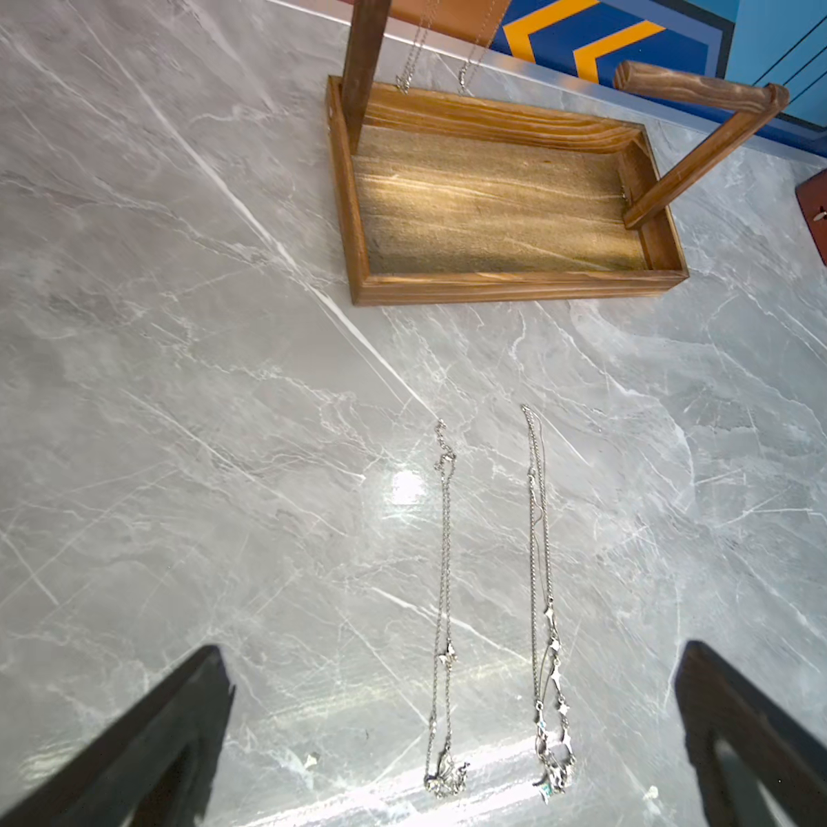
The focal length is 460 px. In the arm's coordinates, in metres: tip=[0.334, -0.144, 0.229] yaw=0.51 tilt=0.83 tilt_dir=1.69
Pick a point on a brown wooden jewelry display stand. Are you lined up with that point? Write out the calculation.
Brown wooden jewelry display stand: at (499, 202)
Spot straight below the gripper: (323, 589)
Error right in the picture ≈ 0.127 m
Error up in the picture ≈ 0.292 m
Picture right, in the arm's axes = (cos(yaw), sin(yaw)) = (cos(0.51), sin(0.51)) = (0.873, 0.488)
Picture up, in the arm's axes = (-sin(yaw), cos(yaw)) = (-0.488, 0.873)
Move = error right × picture right + error up × picture up = 0.127 × (0.873, 0.488) + 0.292 × (-0.488, 0.873) = (-0.032, 0.317) m
New position = tip + move = (0.334, -0.144) + (-0.032, 0.317) = (0.302, 0.173) m
Length of the move = √((-0.032)² + 0.317²) = 0.319 m
Lined up (within 0.02 m)? 0.319 ≥ 0.02, so no
